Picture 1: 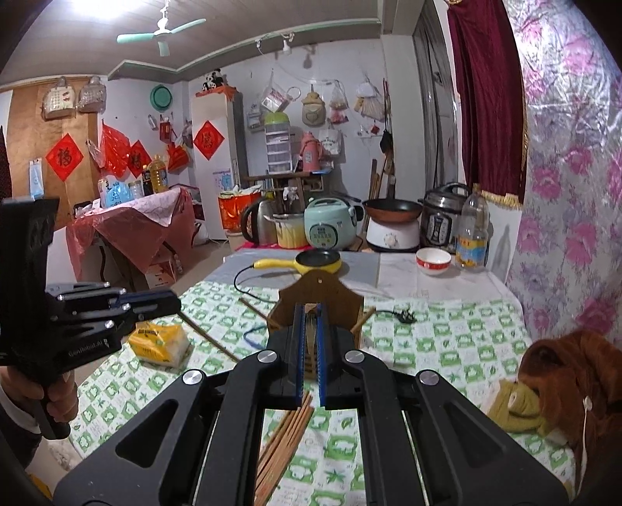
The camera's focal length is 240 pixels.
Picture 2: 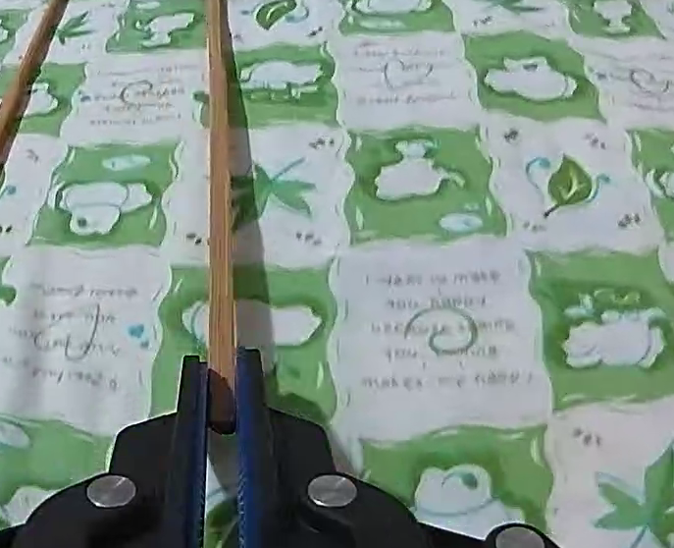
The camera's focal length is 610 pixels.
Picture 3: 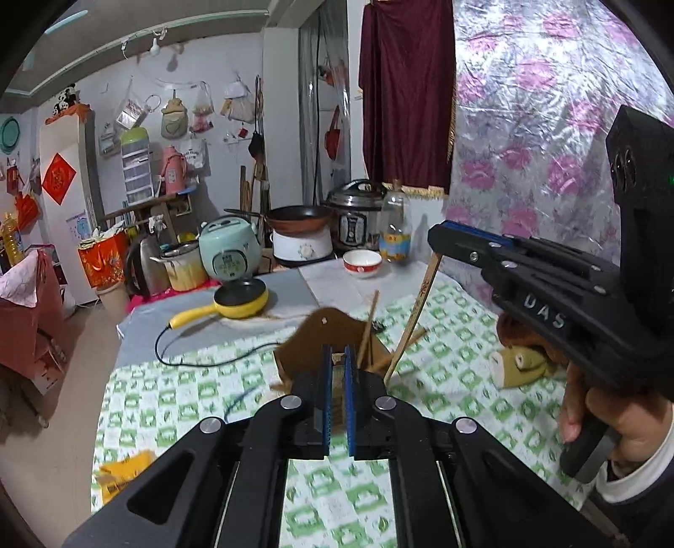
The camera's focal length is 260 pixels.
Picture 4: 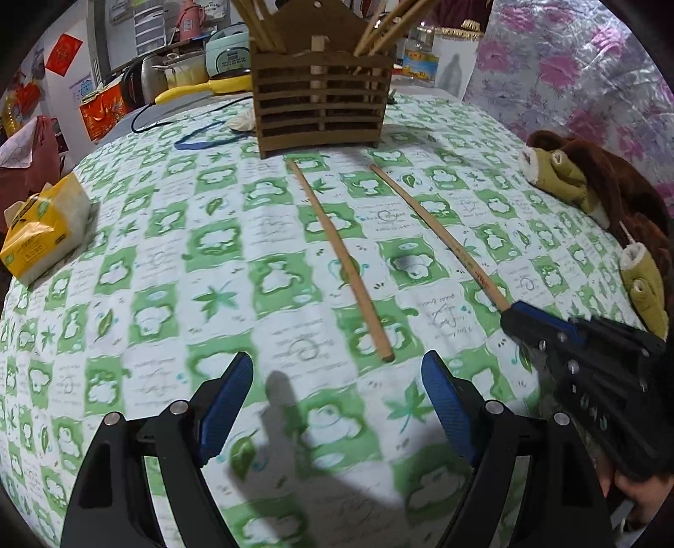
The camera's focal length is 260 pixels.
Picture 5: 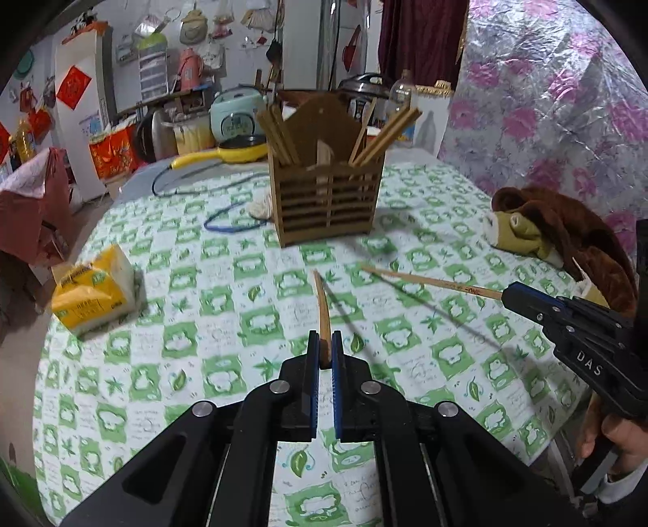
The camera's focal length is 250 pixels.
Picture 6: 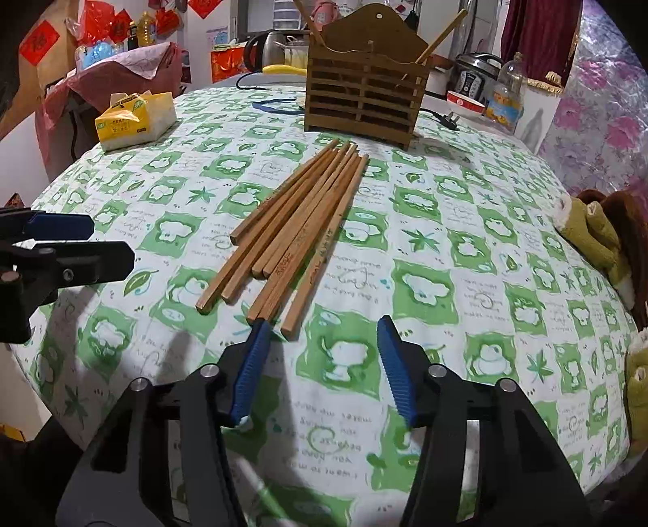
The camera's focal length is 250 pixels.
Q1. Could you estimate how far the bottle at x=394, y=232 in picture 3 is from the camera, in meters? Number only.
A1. 0.83

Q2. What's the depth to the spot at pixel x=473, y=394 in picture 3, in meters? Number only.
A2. 0.40

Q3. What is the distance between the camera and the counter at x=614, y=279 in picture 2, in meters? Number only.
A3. 0.15

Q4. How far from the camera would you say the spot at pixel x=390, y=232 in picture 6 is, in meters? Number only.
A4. 0.18

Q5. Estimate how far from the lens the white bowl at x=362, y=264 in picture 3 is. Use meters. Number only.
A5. 0.79

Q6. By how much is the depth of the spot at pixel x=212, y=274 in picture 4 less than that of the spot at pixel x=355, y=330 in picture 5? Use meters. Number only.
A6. 0.10

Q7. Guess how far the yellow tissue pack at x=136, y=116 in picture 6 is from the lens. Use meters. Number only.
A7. 0.23

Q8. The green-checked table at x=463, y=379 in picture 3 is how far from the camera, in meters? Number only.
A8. 0.44

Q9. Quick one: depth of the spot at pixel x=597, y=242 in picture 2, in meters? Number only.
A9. 0.16

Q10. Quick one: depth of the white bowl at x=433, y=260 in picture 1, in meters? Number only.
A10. 0.69

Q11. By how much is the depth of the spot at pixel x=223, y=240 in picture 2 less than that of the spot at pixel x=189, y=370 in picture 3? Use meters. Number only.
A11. 0.31

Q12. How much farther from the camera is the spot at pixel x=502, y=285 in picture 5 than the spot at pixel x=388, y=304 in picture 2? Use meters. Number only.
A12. 0.17

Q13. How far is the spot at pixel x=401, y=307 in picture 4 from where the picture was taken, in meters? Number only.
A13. 0.16

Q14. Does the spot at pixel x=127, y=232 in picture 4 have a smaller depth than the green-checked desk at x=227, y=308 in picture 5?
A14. yep

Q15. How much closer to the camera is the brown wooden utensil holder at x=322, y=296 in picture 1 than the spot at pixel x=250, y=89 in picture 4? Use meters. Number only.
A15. 0.06

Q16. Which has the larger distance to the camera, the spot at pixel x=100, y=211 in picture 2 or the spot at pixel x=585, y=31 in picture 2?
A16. spot at pixel x=585, y=31 in picture 2

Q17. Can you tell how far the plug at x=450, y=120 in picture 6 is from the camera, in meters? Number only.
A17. 0.40

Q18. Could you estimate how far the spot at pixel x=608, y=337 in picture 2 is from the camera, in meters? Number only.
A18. 0.14

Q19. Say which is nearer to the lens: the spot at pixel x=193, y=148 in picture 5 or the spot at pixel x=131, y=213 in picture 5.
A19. spot at pixel x=131, y=213 in picture 5

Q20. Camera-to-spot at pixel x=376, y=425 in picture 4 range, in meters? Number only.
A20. 0.12

